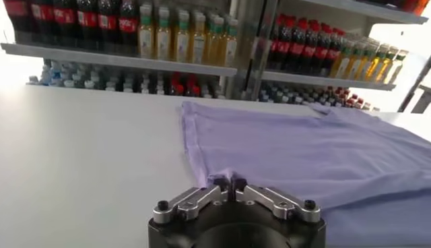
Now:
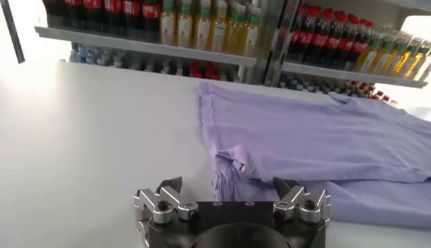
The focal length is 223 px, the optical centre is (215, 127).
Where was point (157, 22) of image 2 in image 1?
[135, 36]
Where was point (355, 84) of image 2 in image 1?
[332, 89]
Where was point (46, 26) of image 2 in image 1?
[13, 43]
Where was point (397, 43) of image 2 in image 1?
[367, 50]
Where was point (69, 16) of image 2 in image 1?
[39, 32]
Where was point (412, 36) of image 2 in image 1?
[379, 43]
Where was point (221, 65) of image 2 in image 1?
[202, 75]
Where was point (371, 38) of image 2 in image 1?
[343, 46]
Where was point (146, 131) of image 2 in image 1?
[129, 161]
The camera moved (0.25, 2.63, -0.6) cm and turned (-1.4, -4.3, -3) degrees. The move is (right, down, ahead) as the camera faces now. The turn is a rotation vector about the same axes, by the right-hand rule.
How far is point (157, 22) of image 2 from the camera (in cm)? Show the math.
Match in image 1: (135, 36)
Lens distortion: small
Without the rotation = (135, 36) rotated by (1.4, 4.3, 3) degrees = (158, 28)
Disparity in y = 28 - 22 = 6 px, too small to triangulate
Depth: about 89.7 cm
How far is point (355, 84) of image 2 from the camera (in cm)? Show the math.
Match in image 1: (332, 89)
Lens distortion: small
Without the rotation = (332, 89) rotated by (1.4, 4.3, 3) degrees = (357, 88)
Disparity in y = 88 - 84 = 4 px, too small to triangulate
Depth: about 133.5 cm
